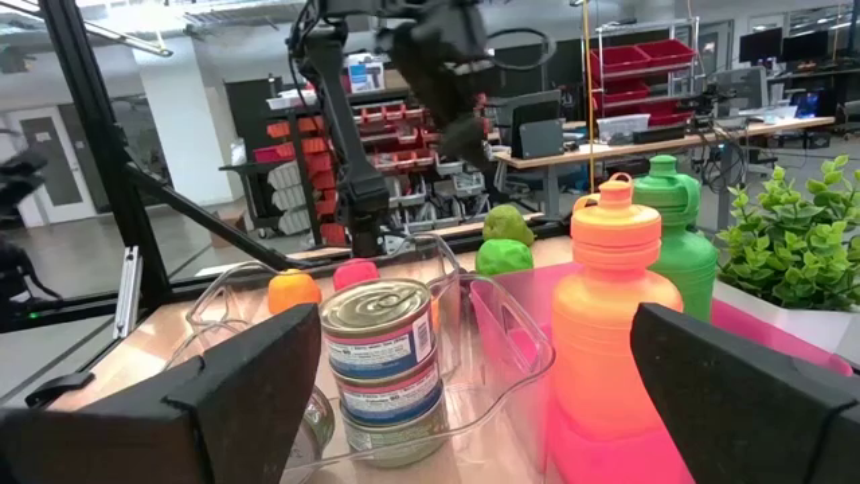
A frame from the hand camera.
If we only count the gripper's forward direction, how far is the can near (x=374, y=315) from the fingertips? 17.6 centimetres more.
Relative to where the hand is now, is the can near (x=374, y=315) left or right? My answer: left.
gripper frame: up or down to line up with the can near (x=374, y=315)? It's down in the gripper's frame.
